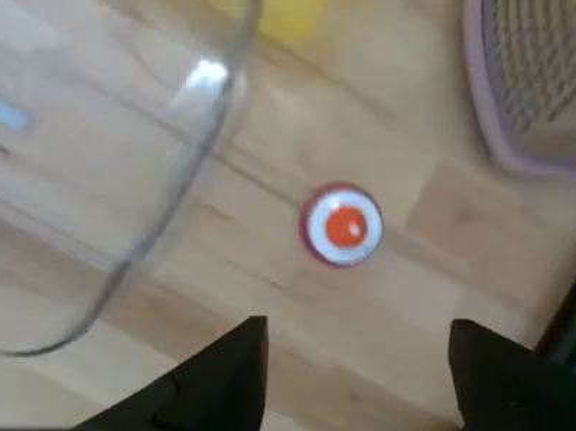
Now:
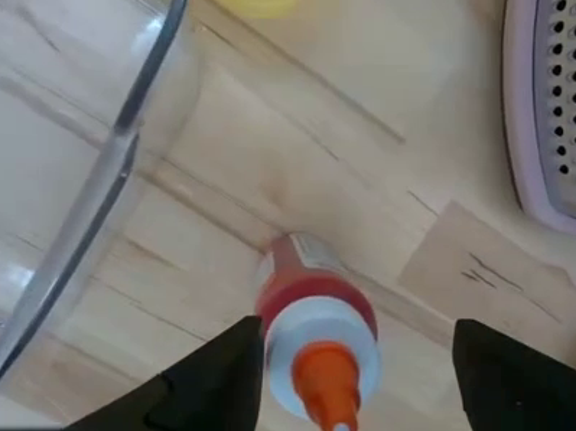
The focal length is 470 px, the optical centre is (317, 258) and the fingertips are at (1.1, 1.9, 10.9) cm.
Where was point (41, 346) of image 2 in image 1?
[141, 286]
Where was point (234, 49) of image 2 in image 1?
[274, 65]
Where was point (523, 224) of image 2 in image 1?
[497, 174]
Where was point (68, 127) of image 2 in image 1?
[164, 127]
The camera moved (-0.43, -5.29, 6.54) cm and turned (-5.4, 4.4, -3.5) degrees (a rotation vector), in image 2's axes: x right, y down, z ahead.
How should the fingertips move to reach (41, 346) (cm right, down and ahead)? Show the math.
In image 1: (141, 286)
Lens distortion: small
Corrected for the turn = (141, 286) rotated by (5.4, -4.4, 3.5) degrees = (98, 230)
Disparity in y = 230 − 346 = -116 px
Pixels from centre = 230 − 258 = -28 px
Depth = (focal length × move down − pixels from centre × move ahead) / disparity = (470 × (-5.29) − (-28) × 6.54) / (-116) = (-2486.3 − (-183.12)) / (-116) = -2303.18 / (-116) = 19.9 cm
Right of the camera = (x − centre x) × depth / focal length = (41 − 317) × 19.9 / 470 = -11.7 cm
Down from the camera = (y − centre y) × depth / focal length = (346 − 258) × 19.9 / 470 = 3.7 cm
From the fingertips = (right, down, depth) − fingertips = (-11.7, 3.7, 19.9) − (1.1, 1.9, 10.9) = (-12.8, 1.8, 9.0) cm
Between the fingers? no
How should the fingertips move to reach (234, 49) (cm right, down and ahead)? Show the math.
In image 1: (274, 65)
Lens distortion: small
Corrected for the turn = (274, 65) rotated by (5.4, -4.4, 3.5) degrees = (248, 5)
Disparity in y = 5 − 49 = -44 px
Pixels from centre = 5 − 258 = -253 px
Depth = (focal length × move down − pixels from centre × move ahead) / disparity = (470 × (-5.29) − (-253) × 6.54) / (-44) = (-2486.3 − (-1654.62)) / (-44) = -831.68 / (-44) = 18.9 cm
Right of the camera = (x − centre x) × depth / focal length = (234 − 317) × 18.9 / 470 = -3.3 cm
Down from the camera = (y − centre y) × depth / focal length = (49 − 258) × 18.9 / 470 = -8.4 cm
From the fingertips = (right, down, depth) − fingertips = (-3.3, -8.4, 18.9) − (1.1, 1.9, 10.9) = (-4.4, -10.3, 8.0) cm
Between the fingers? no
